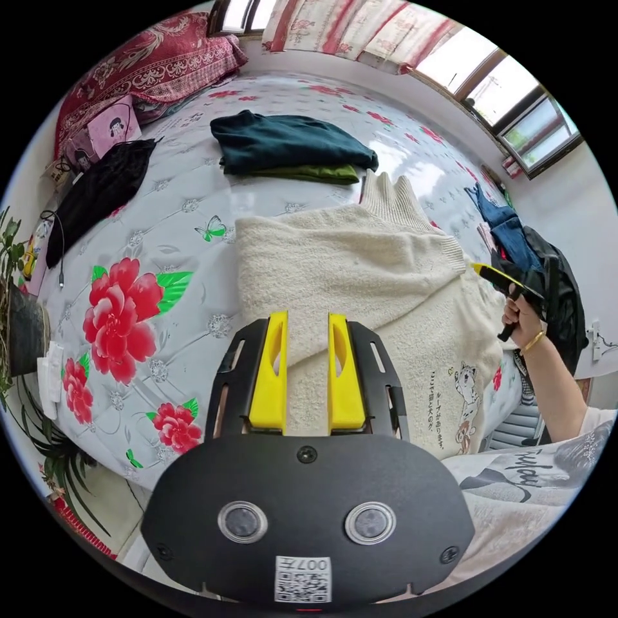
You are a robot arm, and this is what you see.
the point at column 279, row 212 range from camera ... 10.4 in
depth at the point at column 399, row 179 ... 12.8 in
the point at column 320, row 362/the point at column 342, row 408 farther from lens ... the point at column 320, row 362
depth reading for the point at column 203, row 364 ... 7.9 in
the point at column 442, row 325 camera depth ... 10.5 in
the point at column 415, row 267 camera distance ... 10.7 in
